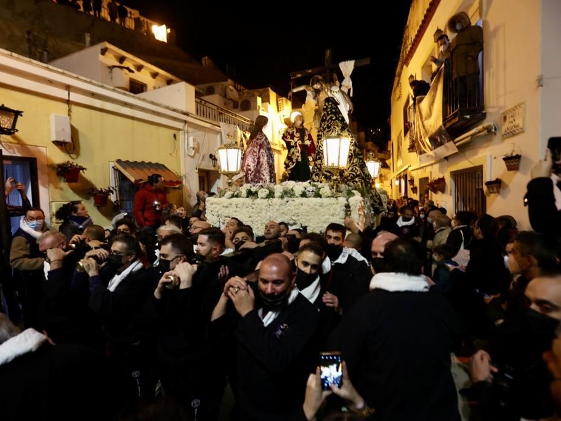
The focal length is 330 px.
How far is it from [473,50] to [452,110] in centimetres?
136

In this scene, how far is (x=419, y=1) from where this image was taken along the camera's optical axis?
13.4m

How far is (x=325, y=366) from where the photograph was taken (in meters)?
1.58

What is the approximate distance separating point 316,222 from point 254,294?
3621 mm

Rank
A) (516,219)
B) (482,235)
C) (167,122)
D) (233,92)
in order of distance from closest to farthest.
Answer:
(482,235)
(516,219)
(167,122)
(233,92)

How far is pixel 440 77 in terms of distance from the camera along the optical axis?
28.7 feet

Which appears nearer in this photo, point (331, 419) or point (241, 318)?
point (331, 419)

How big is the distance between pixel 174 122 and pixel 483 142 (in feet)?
31.5

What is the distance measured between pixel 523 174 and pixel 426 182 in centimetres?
860

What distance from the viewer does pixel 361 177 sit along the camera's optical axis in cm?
720

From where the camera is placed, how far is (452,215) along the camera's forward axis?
408 inches

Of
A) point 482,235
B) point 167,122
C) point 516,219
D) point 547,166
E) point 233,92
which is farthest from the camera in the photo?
point 233,92

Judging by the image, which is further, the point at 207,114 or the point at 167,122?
the point at 207,114

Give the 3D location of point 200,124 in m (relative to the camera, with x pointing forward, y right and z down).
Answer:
(13.11, -3.21, -3.44)

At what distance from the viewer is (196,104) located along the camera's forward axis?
13952 mm

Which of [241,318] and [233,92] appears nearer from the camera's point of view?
[241,318]

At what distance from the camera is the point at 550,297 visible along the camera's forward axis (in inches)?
64.3

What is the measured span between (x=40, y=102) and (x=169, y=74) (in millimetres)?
10730

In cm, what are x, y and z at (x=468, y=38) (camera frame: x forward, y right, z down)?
(729, 410, -376)

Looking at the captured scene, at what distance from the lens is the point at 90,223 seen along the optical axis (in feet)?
20.0

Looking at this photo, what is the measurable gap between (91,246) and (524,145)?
275 inches

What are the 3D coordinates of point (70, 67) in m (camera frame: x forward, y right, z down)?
(13.67, -8.82, -5.99)

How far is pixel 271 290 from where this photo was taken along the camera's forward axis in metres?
2.25
